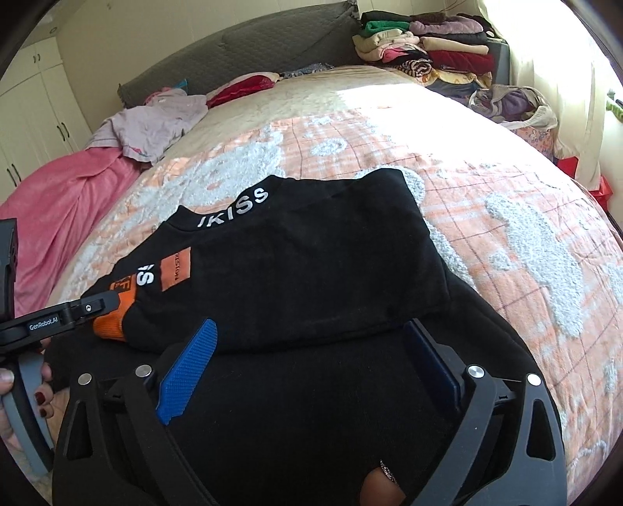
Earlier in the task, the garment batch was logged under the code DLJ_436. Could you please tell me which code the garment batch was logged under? DLJ_436
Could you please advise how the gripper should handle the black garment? Grip it gently by an edge and lift slowly, smoothing the fabric so that it doesn't bunch up or snag.
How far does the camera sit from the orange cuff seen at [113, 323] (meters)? 0.168 m.
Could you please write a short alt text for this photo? A gripper reaches towards a black garment laid out on a bed, with piles of clothes in the background.
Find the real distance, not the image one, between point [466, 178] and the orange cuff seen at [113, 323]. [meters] 0.425 m.
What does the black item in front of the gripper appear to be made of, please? It appears to be made of a soft knitted fabric, such as cotton jersey.
